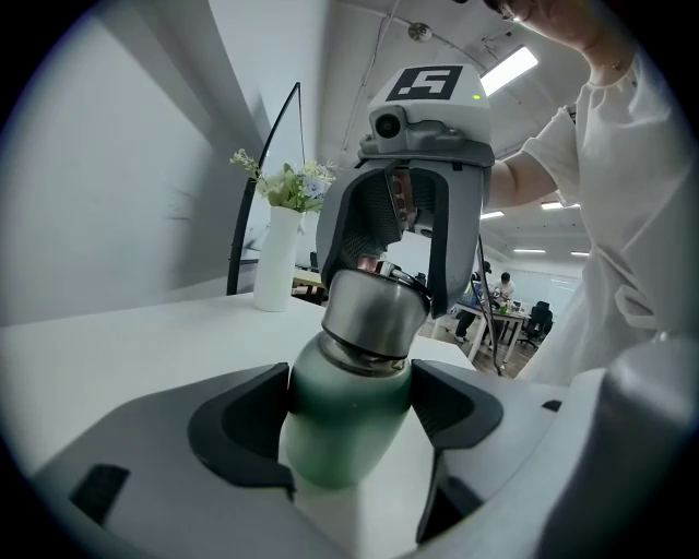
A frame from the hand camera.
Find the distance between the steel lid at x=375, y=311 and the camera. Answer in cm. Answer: 7.4
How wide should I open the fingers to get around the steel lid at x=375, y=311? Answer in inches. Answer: 2.0
